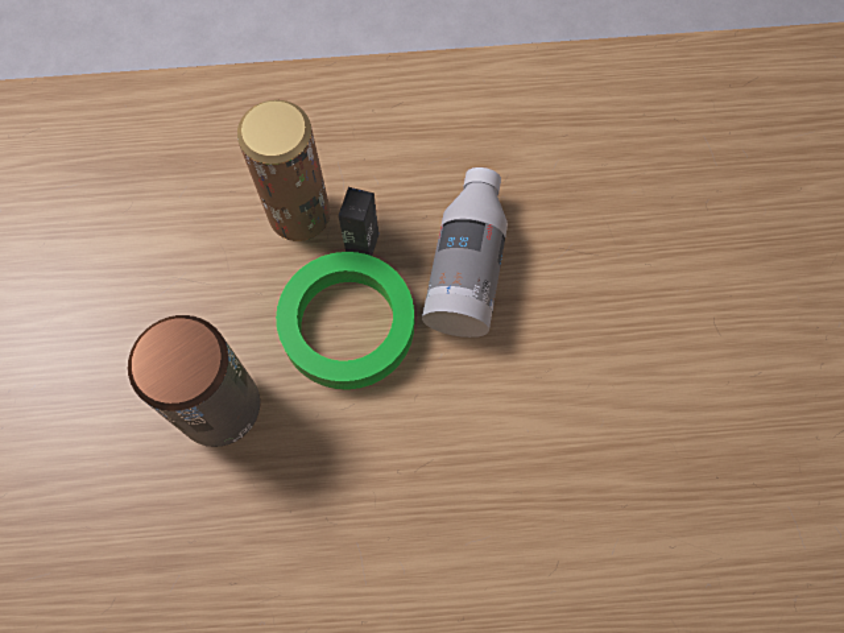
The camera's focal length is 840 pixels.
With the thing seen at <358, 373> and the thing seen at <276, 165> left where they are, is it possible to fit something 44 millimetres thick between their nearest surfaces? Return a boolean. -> False
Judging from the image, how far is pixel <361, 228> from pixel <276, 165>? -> 89 millimetres.
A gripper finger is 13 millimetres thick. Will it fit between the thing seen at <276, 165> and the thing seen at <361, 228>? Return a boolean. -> True
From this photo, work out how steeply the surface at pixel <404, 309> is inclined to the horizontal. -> 0 degrees.
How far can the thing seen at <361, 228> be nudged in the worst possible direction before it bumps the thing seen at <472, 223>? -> 52 millimetres.
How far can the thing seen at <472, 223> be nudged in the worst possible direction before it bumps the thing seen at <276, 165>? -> 96 millimetres.
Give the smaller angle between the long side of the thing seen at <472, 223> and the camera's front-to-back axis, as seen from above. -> 12 degrees.
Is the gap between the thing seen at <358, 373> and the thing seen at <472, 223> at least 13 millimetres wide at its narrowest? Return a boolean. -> False
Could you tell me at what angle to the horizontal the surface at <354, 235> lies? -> 90 degrees.
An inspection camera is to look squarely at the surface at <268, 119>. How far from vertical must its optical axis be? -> 0 degrees.
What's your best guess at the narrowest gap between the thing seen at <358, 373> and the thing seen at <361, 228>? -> 4 millimetres.
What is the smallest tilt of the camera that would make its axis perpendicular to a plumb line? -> 70 degrees.
